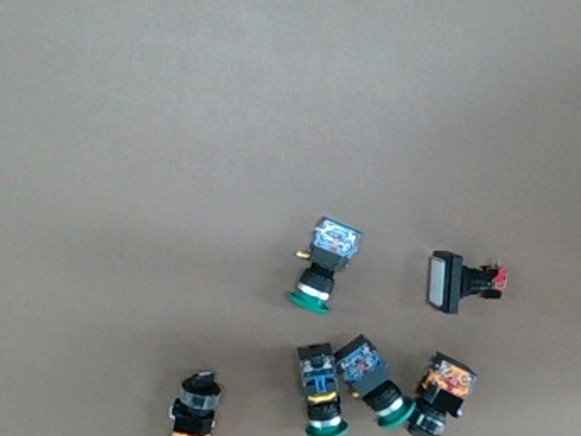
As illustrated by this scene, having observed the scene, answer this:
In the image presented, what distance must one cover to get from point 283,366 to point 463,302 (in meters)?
0.17

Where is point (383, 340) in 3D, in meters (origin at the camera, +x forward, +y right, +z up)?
(0.584, 0.083, -0.111)

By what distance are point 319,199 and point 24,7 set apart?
0.29 m

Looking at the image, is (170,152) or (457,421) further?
(457,421)

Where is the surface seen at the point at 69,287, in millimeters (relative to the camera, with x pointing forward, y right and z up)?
(568, -193, -61)

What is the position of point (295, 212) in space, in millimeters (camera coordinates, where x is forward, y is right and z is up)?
(568, 4, 4)

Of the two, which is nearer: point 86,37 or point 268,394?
point 86,37

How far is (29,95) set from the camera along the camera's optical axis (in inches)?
21.57

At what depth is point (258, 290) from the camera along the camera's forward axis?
57.4 cm

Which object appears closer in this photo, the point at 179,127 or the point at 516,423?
the point at 179,127

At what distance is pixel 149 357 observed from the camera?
1.896ft

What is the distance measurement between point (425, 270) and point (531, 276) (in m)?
0.10

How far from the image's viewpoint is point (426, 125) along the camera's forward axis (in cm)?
56.3

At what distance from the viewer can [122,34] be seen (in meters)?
0.55

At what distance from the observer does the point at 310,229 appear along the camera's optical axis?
570mm

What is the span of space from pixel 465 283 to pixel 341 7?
256mm

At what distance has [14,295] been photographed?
0.57m

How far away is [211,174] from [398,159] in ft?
0.53

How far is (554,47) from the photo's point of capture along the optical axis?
0.56 m

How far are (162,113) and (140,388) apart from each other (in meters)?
0.24

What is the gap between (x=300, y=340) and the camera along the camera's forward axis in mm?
581
